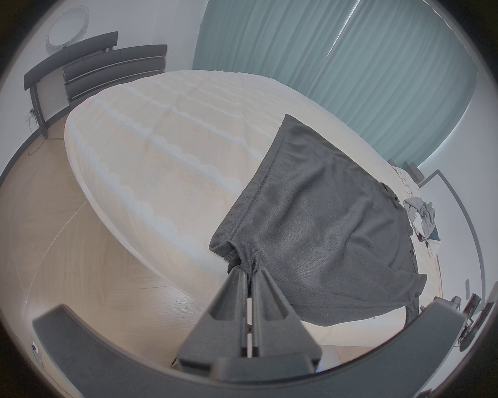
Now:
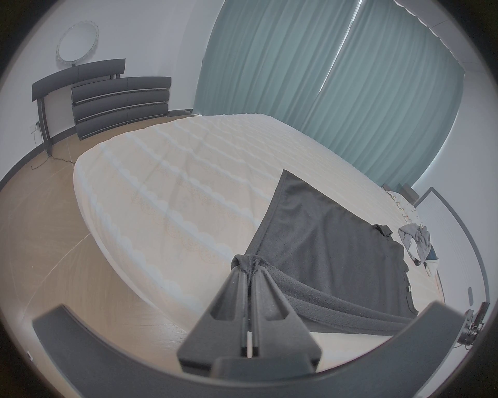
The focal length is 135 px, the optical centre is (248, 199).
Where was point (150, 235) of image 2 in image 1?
[128, 157]
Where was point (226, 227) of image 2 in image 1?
[215, 151]
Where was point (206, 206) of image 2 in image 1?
[194, 132]
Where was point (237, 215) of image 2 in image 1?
[229, 142]
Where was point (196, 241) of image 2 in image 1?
[178, 161]
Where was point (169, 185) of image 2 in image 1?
[156, 117]
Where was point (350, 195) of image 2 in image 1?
[356, 155]
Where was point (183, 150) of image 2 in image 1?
[175, 93]
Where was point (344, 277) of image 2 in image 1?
[354, 223]
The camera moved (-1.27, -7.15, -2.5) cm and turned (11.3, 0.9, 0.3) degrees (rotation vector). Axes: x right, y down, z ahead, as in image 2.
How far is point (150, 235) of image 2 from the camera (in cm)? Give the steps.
Same point in image 1: (128, 157)
Lens distortion: too large to triangulate
Depth ≈ 15.1 cm
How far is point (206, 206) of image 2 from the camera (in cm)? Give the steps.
Same point in image 1: (194, 132)
Lens distortion: too large to triangulate
Depth ≈ 21.4 cm
